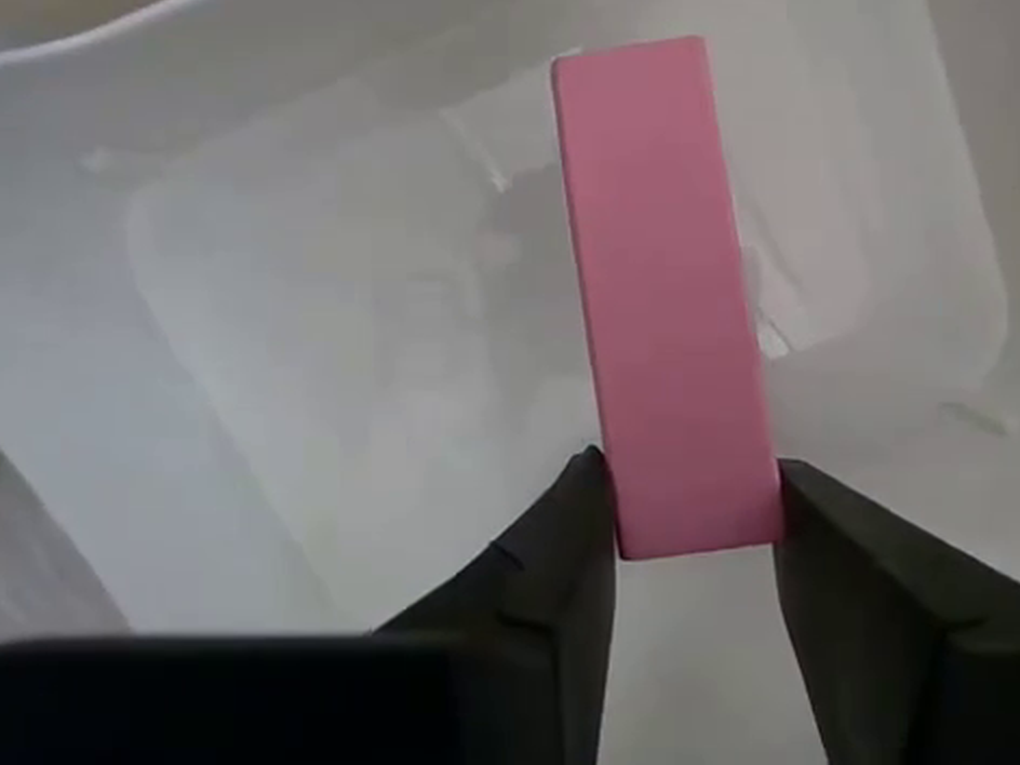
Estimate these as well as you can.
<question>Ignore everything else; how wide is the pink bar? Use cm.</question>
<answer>around 2.3 centimetres</answer>
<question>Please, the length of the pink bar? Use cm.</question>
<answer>around 7.2 centimetres</answer>
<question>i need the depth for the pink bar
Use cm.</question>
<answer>around 9.8 centimetres</answer>
